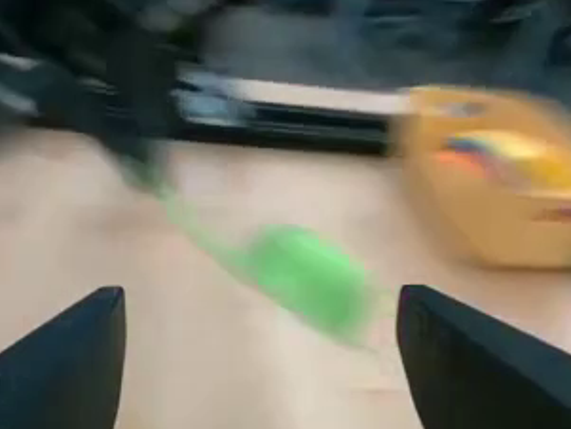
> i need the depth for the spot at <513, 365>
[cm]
7.8 centimetres, roughly.
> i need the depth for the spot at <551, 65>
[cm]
394.9 centimetres, roughly.
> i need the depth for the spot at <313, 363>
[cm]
38.5 centimetres, roughly.
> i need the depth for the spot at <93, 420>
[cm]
8.2 centimetres, roughly.
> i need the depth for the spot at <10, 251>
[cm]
40.5 centimetres, roughly.
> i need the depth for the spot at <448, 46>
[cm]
382.1 centimetres, roughly.
